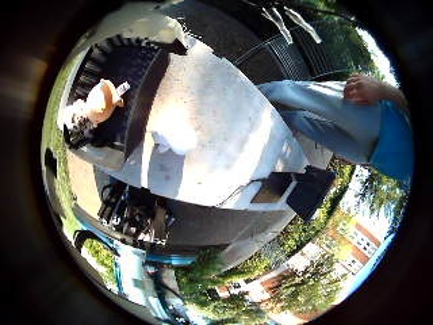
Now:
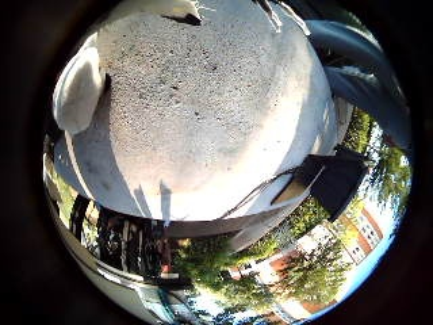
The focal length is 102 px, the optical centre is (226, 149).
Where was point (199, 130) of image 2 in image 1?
[218, 158]
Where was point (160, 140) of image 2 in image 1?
[205, 160]
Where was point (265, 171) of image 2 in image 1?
[244, 177]
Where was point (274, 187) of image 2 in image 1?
[250, 189]
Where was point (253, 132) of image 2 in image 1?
[237, 159]
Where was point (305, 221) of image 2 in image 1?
[295, 239]
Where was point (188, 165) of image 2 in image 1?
[212, 170]
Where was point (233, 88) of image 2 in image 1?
[231, 144]
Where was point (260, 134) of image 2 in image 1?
[240, 160]
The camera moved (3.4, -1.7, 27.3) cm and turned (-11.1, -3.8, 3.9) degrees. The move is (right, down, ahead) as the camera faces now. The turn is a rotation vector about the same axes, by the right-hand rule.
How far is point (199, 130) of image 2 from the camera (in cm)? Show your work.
In image 1: (218, 158)
Lens distortion: small
With the camera's turn undone = (218, 158) rotated by (11.1, 3.8, -3.9) degrees = (225, 138)
Disparity in x = 225 - 199 = 26 px
Pixels from centre = 225 - 226 = -1 px
Depth = (focal length * move right - pixels from centre * move ahead) / disparity = (102 * 3.4 - (-1) * 27.3) / 26 = (346.8 - (-27.3)) / 26 = 374.1 / 26 = 14.4 cm
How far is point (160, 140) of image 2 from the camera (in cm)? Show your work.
In image 1: (205, 160)
Lens distortion: too large to triangulate
Depth: about 12.0 cm
